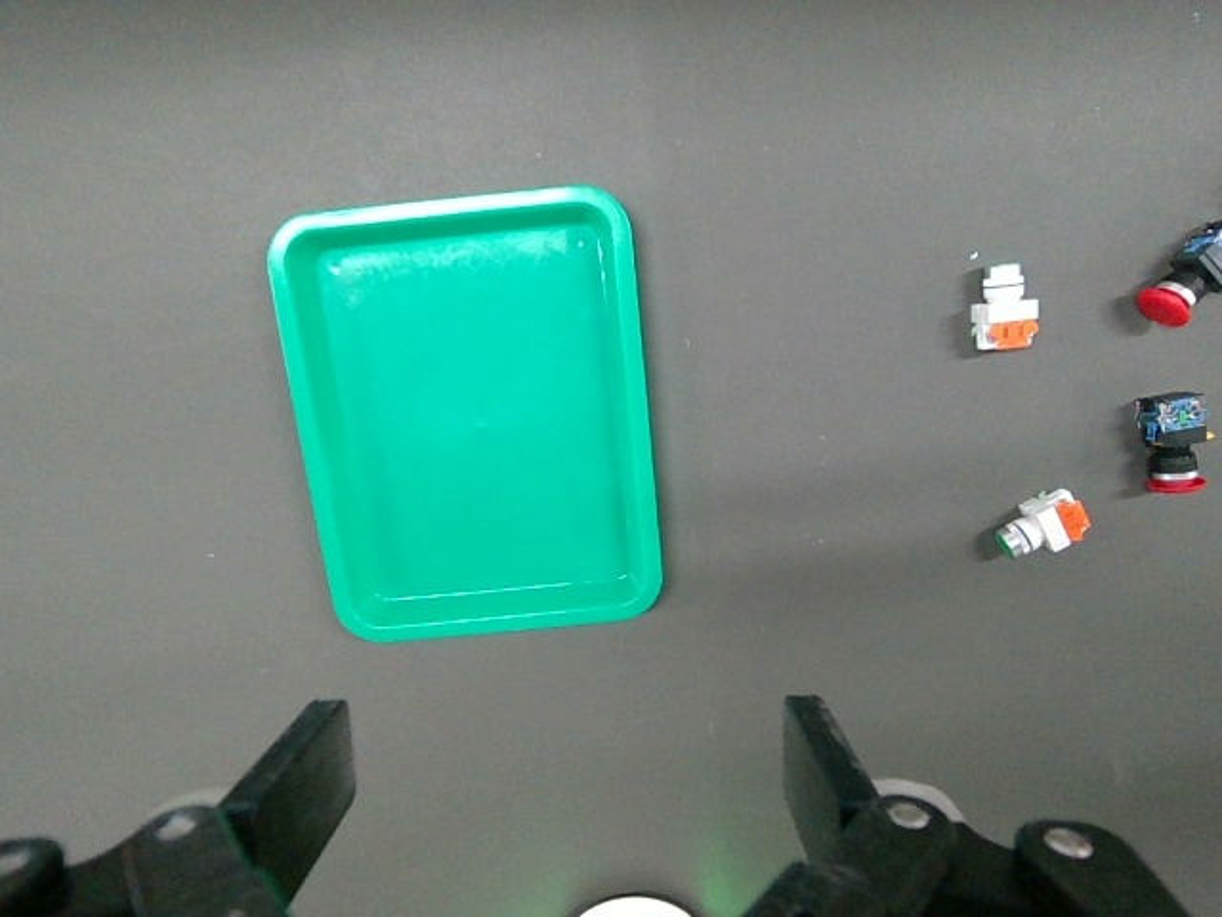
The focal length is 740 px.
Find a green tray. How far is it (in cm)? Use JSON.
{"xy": [461, 335], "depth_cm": 56.9}
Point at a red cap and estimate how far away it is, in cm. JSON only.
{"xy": [1165, 306], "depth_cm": 54.8}
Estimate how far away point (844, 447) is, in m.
0.593
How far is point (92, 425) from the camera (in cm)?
58.4
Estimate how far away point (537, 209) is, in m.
0.530
